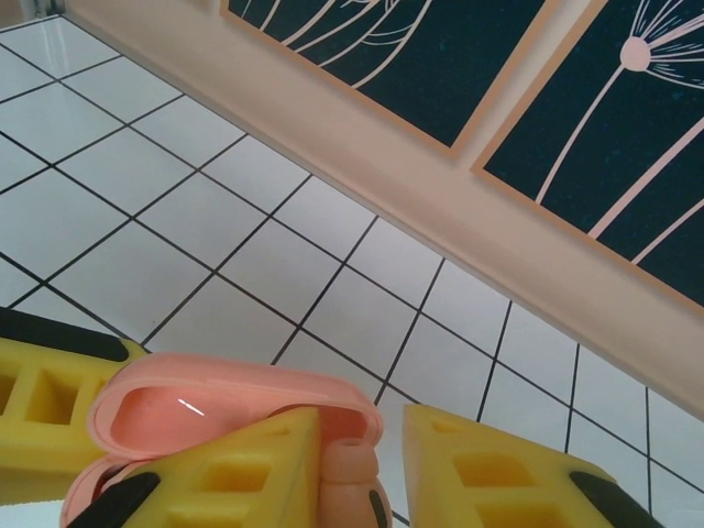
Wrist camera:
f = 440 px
**how far left-right is the pink charging case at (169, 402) relative to the hand**
Left by 37 millimeters.

**Give the vertical distance between the gripper's pointing direction and the pink charging case in the hand-mounted camera view.**
Up by 12 millimeters.

